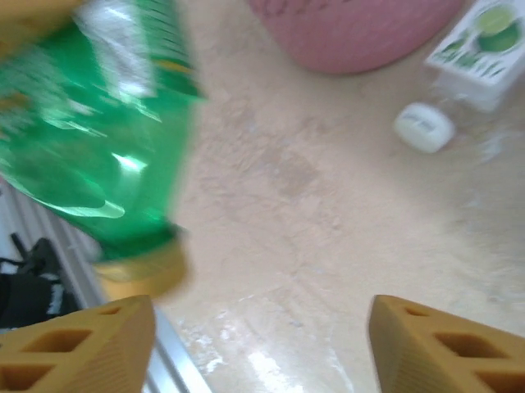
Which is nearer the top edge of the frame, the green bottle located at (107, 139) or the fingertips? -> The green bottle located at (107, 139) is nearer the top of the frame than the fingertips.
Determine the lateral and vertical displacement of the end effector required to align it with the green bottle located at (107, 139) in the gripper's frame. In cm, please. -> Shift 4.1 cm left and 4.7 cm up.
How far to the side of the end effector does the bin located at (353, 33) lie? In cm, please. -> For the bin located at (353, 33): 7.2 cm right.
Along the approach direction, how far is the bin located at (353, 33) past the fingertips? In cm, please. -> About 22.7 cm along the axis.
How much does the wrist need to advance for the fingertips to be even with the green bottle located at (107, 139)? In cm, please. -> About 1.4 cm, forward only.
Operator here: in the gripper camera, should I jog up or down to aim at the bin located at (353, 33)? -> Go up.
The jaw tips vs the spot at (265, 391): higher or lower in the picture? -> In the picture, the jaw tips appear higher than the spot at (265, 391).
